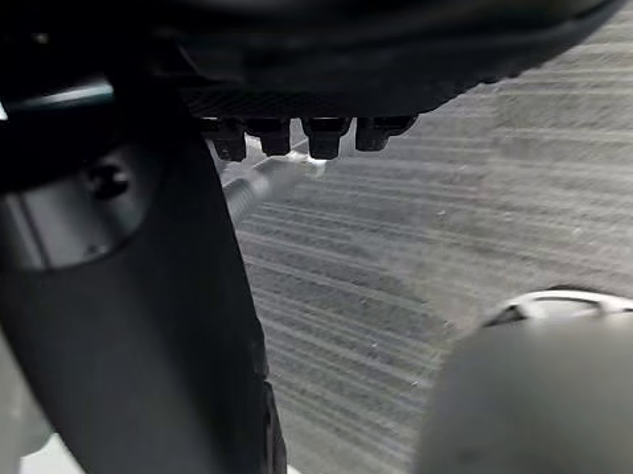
(1) Checking: how far is the grey ribbed floor @ (x=481, y=196) from my camera right now?
Options: 607 mm | 354 mm
Solution: 607 mm
(2) How far is the surface at (x=204, y=90) from me, looking through this camera?
Options: 102 mm | 70 mm
Solution: 70 mm
(3) What's the camera depth reading for the surface at (x=594, y=219)?
Options: 536 mm | 2549 mm | 5560 mm | 1169 mm
Solution: 536 mm
(4) From where this photo was taken, how far away is the surface at (x=426, y=193)?
Options: 412 mm | 1031 mm | 651 mm | 1632 mm
Solution: 651 mm
(5) The surface at (x=558, y=223): how much farther than the surface at (x=295, y=97)?
Options: 129 mm | 480 mm | 249 mm
Solution: 480 mm
(6) What's the distance to the surface at (x=385, y=238) from the camera position?
Options: 685 mm | 347 mm
Solution: 685 mm
(7) From the camera, how far is the surface at (x=99, y=93)?
Options: 88 mm | 51 mm | 29 mm
Solution: 51 mm
